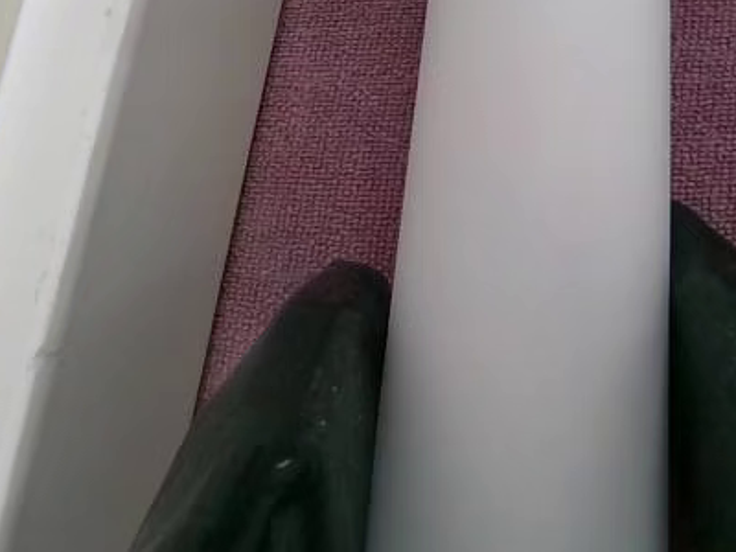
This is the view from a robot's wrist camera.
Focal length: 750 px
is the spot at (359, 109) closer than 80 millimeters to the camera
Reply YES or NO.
NO
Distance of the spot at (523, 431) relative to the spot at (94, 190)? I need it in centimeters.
about 4.9 centimeters
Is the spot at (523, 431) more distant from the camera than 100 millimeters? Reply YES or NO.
NO
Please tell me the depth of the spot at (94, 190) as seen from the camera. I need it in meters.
about 0.076 meters
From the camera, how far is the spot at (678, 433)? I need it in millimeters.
about 72 millimeters
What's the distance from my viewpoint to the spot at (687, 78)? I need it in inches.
about 3.9 inches
